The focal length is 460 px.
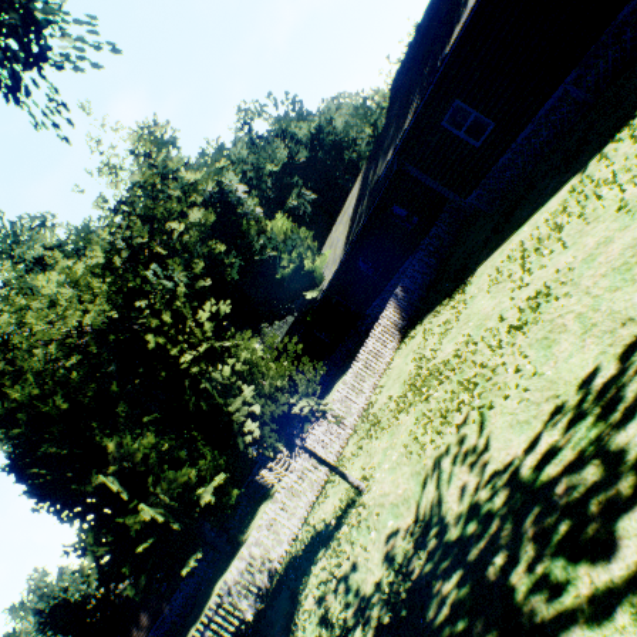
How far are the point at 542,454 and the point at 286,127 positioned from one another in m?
42.8

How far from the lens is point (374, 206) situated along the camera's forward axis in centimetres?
2629

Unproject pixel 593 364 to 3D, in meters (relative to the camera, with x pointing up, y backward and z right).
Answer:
(-0.59, -5.86, 3.44)

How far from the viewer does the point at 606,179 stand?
915cm

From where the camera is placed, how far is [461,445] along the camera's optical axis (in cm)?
781

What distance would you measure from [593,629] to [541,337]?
4771 millimetres

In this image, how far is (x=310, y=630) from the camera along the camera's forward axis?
8987mm

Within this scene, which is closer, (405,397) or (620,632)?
(620,632)

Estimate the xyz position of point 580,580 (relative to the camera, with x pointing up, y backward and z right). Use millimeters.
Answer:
(-2244, -3895, 2229)

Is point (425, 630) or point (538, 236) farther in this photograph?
point (538, 236)

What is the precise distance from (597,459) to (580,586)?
130 centimetres

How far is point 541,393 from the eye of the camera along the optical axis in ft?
22.1

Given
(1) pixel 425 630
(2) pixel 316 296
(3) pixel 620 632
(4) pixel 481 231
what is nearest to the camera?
(3) pixel 620 632

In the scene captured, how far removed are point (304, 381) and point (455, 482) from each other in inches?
178

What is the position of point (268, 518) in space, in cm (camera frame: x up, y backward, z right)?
(-631, -1405, -163)

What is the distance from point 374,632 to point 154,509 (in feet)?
63.7

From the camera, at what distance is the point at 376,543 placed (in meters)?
8.62

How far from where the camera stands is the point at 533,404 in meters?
6.68

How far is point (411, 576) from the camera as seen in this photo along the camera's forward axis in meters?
6.81

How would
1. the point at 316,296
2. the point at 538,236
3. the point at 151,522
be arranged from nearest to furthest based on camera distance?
the point at 538,236
the point at 151,522
the point at 316,296

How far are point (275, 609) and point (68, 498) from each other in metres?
18.8

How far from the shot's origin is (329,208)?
49276 millimetres

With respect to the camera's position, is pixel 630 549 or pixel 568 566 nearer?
pixel 630 549
